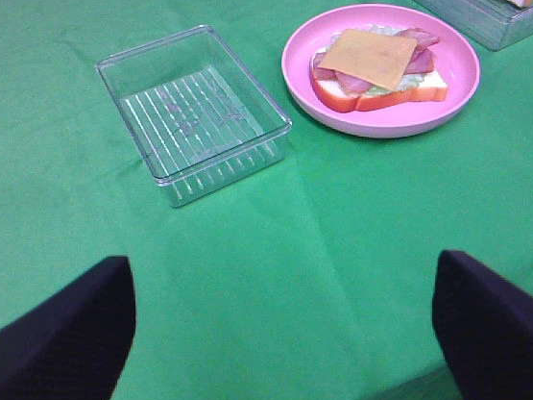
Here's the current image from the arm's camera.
[request] Bucketing x into two bins where bin 0 is the right half, which does the sandwich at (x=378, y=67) fall in, column 0 or column 1?
[reply] column 0
[request] Which way should the gripper drift, right or left, to bump into the sandwich?
[reply] right
